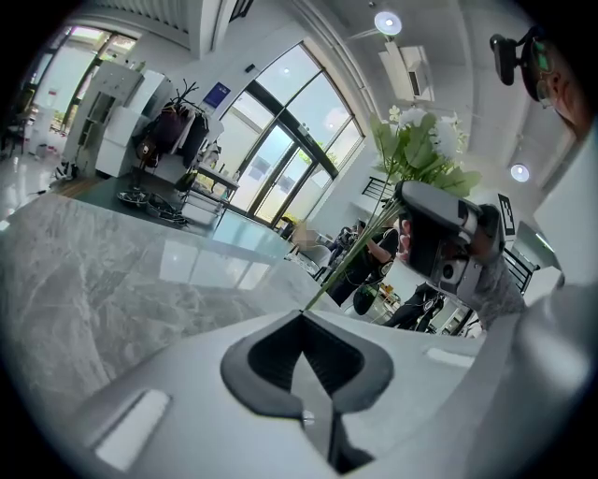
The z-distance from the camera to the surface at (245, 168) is 287.1 centimeters.
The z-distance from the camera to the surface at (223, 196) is 223.3 centimeters.
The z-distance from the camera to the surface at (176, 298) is 22.4 centimeters.
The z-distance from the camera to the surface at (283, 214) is 404.9 centimeters.
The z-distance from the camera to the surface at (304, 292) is 59.2 centimeters.
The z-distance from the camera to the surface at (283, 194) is 375.7 centimeters.
